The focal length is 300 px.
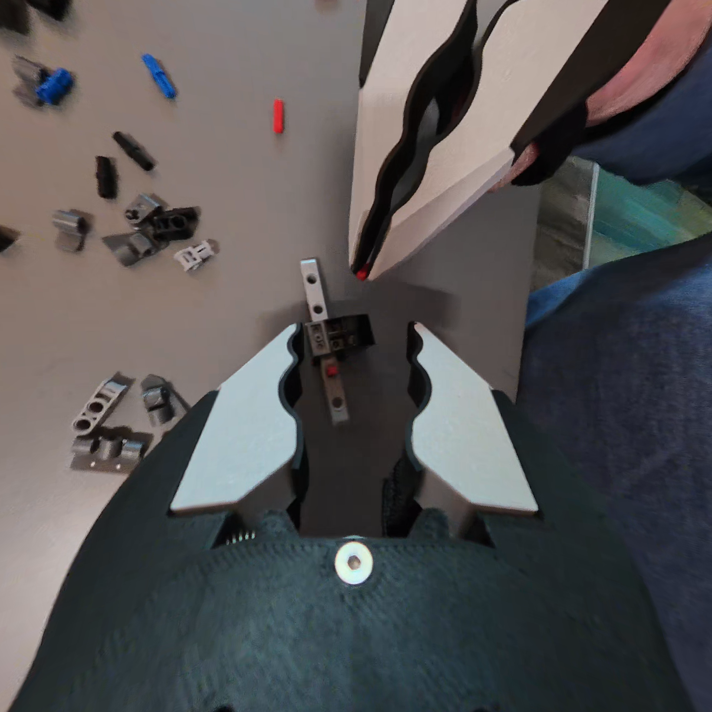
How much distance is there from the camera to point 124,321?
133mm

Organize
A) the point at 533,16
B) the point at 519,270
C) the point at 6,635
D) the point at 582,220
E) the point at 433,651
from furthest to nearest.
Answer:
the point at 582,220 > the point at 519,270 > the point at 6,635 > the point at 533,16 > the point at 433,651

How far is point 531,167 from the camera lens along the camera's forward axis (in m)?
0.124

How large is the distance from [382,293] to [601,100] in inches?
4.79

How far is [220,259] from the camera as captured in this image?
0.481ft

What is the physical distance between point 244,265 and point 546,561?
0.511 ft

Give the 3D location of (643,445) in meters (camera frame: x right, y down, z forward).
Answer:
(0.135, 0.042, 0.140)

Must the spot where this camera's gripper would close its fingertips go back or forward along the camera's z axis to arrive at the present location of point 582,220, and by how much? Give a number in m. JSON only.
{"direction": "forward", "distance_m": 1.533}

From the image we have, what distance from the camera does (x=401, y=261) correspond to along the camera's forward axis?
0.405 feet

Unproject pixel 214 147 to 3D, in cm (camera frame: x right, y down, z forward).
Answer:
(-6.9, -10.2, 14.6)

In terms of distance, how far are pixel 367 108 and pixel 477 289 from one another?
0.128m

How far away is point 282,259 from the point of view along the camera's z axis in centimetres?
15.7

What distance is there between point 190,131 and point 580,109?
16.4 centimetres

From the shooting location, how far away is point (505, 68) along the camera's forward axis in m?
0.093

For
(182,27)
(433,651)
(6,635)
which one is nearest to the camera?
(433,651)

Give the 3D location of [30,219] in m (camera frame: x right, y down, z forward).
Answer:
(-0.133, -0.056, 0.122)

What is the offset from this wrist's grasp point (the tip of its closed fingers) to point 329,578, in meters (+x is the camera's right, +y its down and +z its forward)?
(-0.004, 0.051, -0.104)

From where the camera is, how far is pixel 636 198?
1852 millimetres

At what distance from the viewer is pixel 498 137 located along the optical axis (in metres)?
0.096

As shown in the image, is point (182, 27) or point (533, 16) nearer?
point (533, 16)

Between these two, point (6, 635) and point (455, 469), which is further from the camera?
point (6, 635)

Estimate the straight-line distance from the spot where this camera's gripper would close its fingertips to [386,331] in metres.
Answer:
0.031

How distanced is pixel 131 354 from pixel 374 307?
0.122 metres

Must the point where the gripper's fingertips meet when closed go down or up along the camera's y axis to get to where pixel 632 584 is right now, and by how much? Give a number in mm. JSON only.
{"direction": "down", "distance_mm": 54}

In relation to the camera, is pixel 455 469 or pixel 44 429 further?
pixel 44 429

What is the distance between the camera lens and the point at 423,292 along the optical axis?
7.32 inches
